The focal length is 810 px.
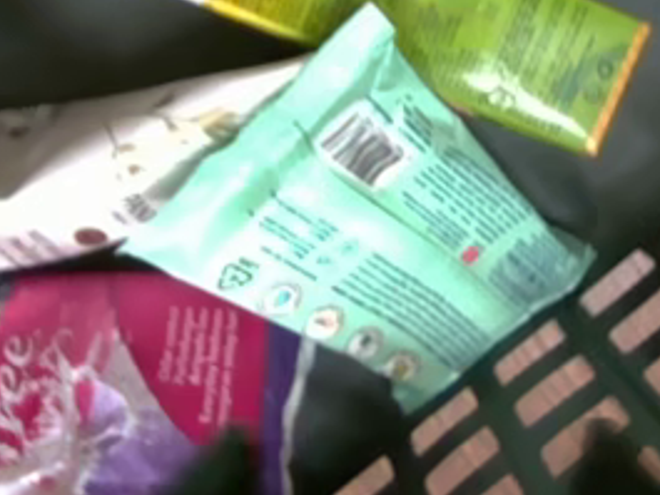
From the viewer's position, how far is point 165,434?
0.22 metres

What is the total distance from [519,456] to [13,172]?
162 millimetres

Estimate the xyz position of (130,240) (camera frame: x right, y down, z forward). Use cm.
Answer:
(-5.2, -0.2, 22.0)

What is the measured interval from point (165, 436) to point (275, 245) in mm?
58

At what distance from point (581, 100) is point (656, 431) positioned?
0.10m

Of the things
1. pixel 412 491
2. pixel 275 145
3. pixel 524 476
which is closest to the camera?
pixel 275 145

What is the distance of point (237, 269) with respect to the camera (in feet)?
0.75

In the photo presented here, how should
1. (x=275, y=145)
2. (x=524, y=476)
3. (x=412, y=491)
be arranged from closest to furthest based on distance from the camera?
(x=275, y=145) < (x=524, y=476) < (x=412, y=491)

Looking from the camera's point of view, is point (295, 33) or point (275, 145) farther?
point (295, 33)

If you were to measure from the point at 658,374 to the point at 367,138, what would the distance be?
0.10 meters

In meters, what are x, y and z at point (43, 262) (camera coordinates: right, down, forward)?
(-0.078, 0.003, 0.229)

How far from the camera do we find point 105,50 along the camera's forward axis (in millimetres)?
256

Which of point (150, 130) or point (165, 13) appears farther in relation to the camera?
point (165, 13)

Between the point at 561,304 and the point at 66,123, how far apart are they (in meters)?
0.17

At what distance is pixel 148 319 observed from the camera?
23.8cm

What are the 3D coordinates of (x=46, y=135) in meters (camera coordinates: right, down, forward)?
(-0.078, -0.032, 0.230)

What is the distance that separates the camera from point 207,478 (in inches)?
3.12

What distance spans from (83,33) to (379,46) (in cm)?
10.4

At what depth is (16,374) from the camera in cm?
22.7

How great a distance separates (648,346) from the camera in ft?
0.75

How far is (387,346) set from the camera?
10.27 inches

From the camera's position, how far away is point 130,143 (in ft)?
0.70
